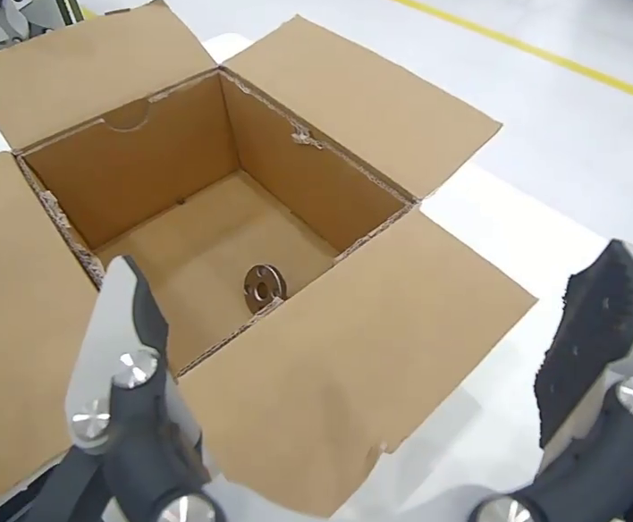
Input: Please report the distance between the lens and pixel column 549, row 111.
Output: 1755 mm
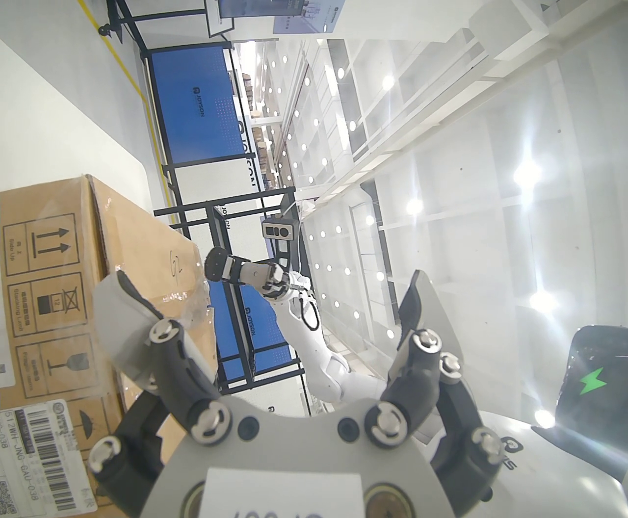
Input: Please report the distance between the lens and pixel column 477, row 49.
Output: 3114 mm
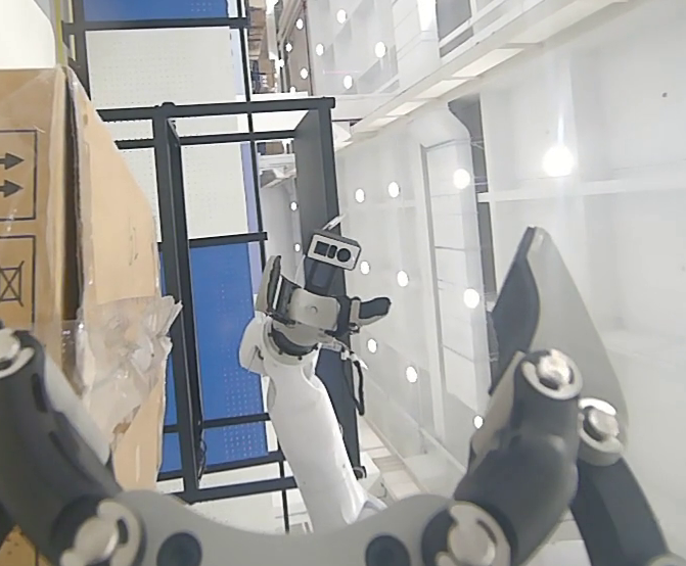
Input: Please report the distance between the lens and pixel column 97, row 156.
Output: 185 mm
